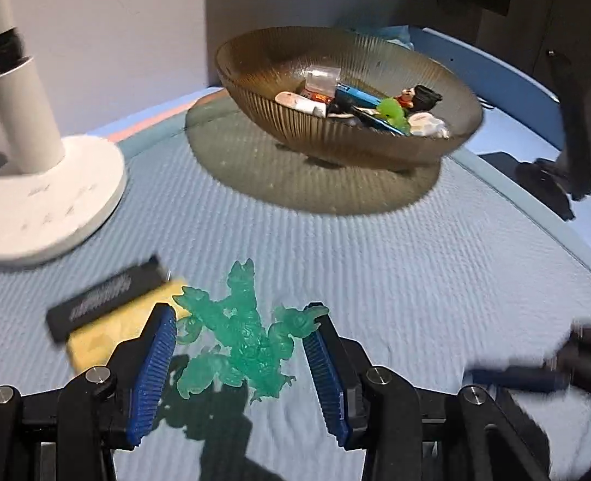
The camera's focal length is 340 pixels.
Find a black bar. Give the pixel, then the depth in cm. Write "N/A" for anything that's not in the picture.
(x=104, y=297), 17.0 centimeters
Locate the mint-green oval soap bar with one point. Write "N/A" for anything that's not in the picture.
N/A
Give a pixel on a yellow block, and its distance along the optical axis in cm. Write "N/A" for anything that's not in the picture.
(x=109, y=336), 15.7 centimeters
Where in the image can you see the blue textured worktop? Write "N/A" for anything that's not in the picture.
(x=431, y=275)
